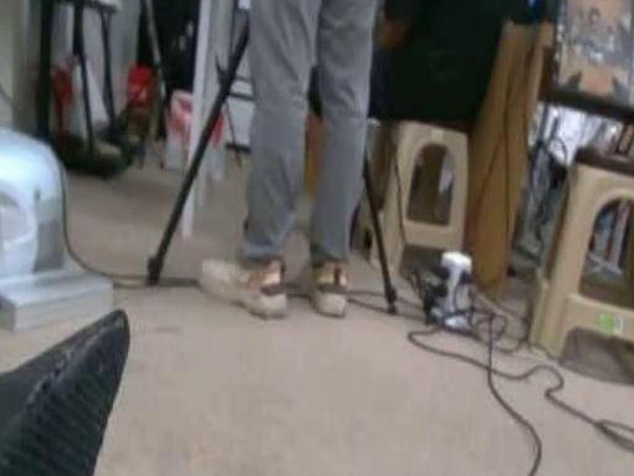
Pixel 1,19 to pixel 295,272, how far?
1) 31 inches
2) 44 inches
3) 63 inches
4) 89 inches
2
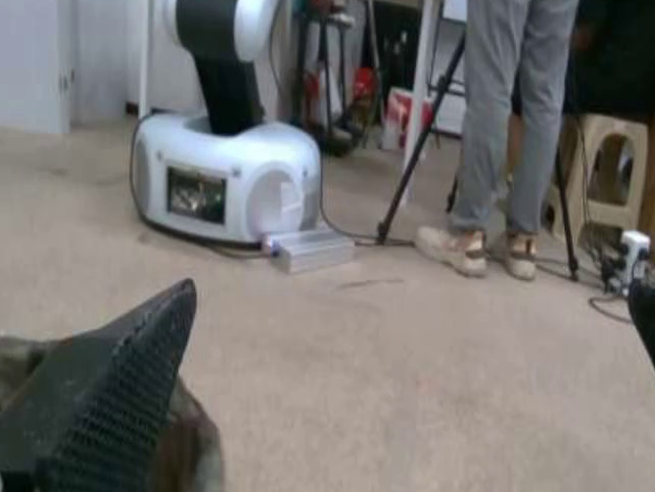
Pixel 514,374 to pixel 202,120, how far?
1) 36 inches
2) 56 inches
1
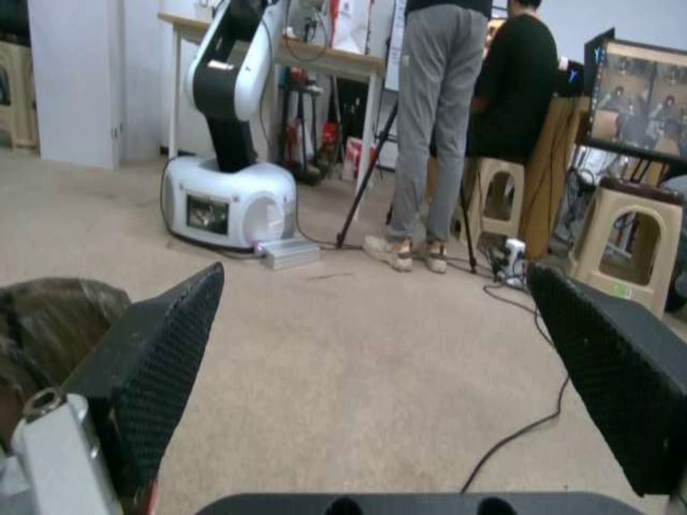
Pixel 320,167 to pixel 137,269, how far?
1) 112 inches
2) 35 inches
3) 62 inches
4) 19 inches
3
